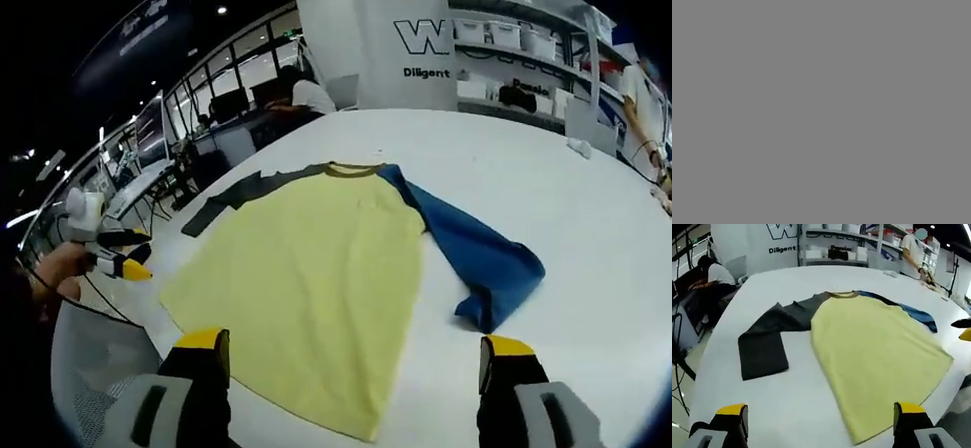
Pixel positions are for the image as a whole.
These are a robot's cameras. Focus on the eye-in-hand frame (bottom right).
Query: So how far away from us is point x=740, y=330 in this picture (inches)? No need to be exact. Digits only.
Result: 11
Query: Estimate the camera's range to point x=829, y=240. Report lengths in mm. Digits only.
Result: 2177
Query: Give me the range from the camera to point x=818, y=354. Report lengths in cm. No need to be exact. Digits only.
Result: 23
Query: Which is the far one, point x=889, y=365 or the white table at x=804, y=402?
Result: point x=889, y=365
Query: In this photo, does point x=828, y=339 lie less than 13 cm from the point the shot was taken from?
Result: no
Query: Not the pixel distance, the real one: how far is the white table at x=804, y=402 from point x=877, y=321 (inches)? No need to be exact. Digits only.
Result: 11
